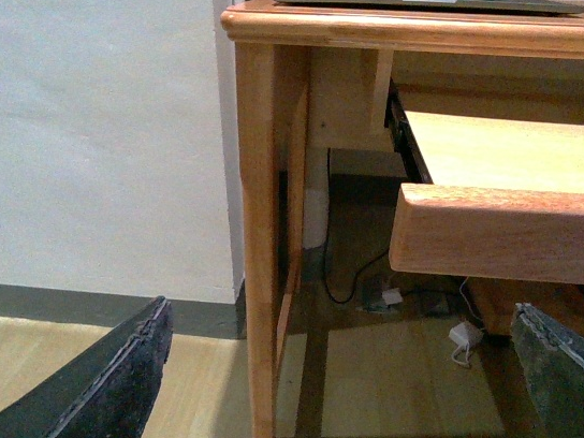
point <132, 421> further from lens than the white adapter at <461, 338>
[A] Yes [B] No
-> B
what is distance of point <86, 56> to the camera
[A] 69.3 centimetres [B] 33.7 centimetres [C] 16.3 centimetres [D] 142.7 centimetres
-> A
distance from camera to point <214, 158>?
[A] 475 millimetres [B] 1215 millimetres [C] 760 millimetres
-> C
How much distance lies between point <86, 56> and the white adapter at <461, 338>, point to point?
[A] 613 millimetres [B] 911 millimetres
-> B
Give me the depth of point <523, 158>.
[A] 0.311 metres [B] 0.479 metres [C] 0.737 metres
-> A
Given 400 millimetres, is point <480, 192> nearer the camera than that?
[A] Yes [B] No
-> A
